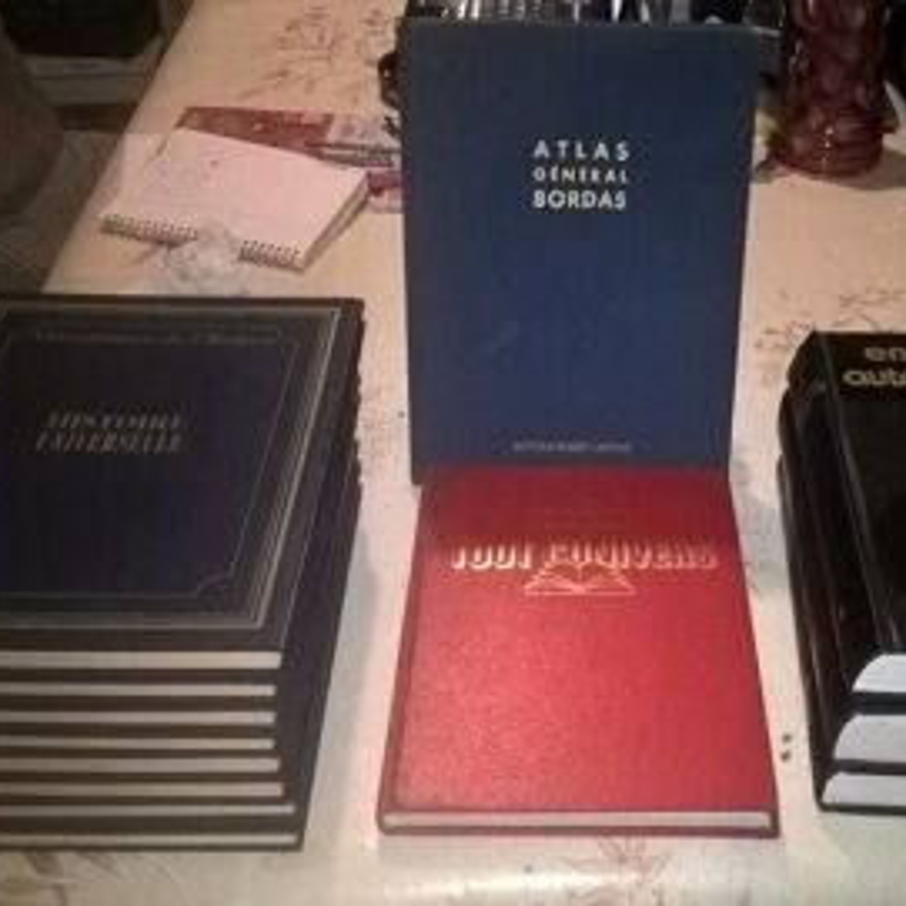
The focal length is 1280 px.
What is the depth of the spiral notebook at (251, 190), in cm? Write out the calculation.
Endpoints: (123, 174), (352, 220)
Real size ≈ 22.0 cm
Size in the image = √((352 − 123)² + (220 − 174)²) = 234 px
Distance = focal length × real size / size in the image = 1280 × 22.0 / 234 = 120.3 cm
